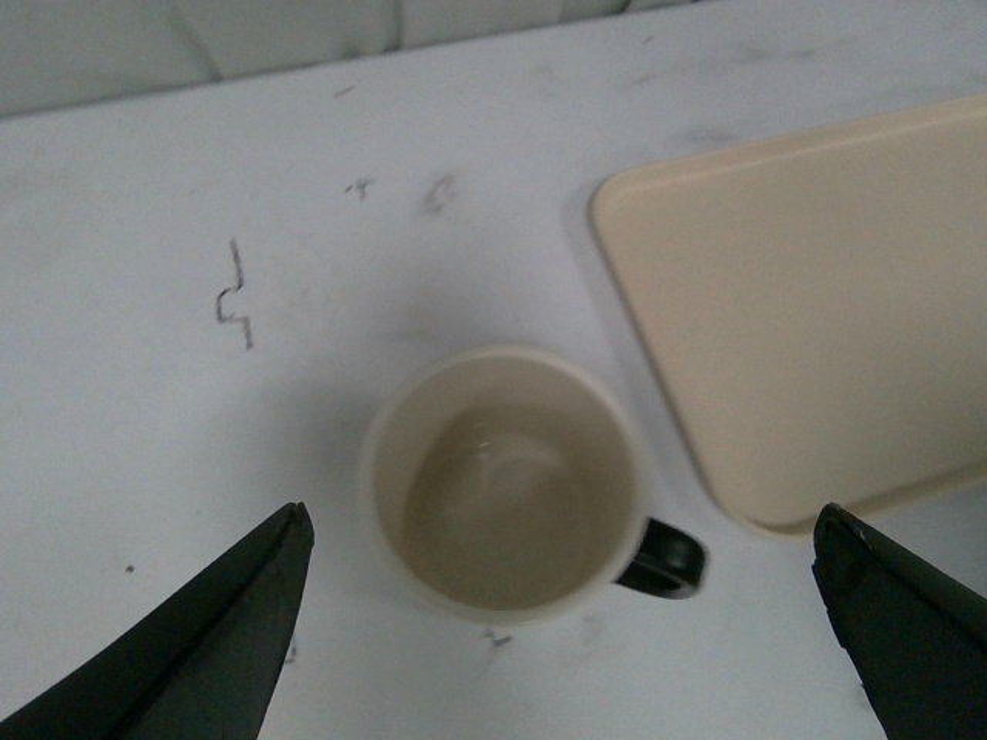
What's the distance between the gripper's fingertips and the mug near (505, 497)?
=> 186 millimetres.
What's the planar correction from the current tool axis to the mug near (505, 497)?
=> Left 3 millimetres; down 120 millimetres.
